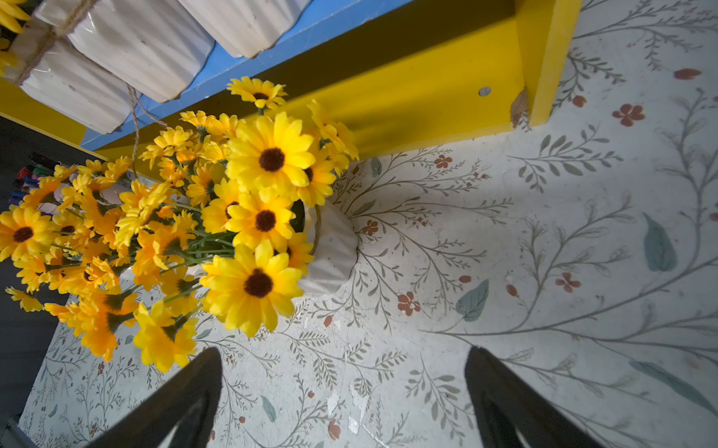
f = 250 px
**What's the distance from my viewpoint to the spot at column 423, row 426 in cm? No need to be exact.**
18 centimeters

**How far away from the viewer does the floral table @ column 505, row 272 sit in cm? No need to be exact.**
19 centimeters

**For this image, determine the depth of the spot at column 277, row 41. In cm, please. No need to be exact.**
17 centimeters

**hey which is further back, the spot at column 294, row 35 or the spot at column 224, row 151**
the spot at column 224, row 151

